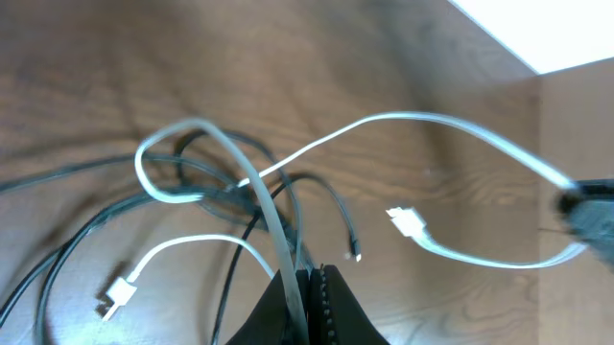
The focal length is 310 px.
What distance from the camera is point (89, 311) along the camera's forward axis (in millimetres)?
214

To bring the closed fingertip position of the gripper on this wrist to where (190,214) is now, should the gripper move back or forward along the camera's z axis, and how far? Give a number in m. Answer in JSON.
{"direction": "forward", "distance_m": 0.162}

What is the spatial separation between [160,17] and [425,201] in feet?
1.342

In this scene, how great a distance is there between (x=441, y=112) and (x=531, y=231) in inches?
19.26

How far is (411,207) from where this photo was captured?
17.75 inches

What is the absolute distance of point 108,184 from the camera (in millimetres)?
222

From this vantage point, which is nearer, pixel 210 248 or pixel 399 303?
pixel 210 248

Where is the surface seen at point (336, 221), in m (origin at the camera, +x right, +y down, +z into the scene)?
(0.031, 0.056, 0.360)

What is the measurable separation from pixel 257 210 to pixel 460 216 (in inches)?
15.79

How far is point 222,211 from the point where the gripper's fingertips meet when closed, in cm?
19.4

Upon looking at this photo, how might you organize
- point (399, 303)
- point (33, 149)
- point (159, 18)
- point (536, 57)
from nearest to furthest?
point (33, 149) → point (159, 18) → point (399, 303) → point (536, 57)

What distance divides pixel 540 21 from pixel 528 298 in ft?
2.042

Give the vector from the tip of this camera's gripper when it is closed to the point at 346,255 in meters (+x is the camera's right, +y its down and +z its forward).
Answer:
(0.045, 0.064, 0.274)

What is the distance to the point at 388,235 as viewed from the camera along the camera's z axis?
0.417 meters

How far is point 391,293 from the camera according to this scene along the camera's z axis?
422 millimetres

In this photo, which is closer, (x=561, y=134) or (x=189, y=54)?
(x=189, y=54)

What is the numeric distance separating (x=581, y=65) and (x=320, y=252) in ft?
2.818

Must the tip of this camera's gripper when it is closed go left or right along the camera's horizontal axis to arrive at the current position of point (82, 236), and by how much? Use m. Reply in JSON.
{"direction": "left", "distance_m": 0.154}

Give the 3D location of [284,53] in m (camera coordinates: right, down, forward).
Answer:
(-0.025, -0.123, 0.318)

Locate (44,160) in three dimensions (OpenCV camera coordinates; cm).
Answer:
(-17.2, -0.8, 20.0)

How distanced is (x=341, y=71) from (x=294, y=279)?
324mm

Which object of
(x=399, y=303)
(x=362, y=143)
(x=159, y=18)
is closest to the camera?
(x=159, y=18)

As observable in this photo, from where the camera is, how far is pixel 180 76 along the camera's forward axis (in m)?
0.254

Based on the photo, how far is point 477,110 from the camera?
0.588 metres

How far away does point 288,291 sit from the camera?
0.246 ft

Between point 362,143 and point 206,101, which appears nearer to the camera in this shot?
point 206,101

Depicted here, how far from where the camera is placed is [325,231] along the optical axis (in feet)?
1.144
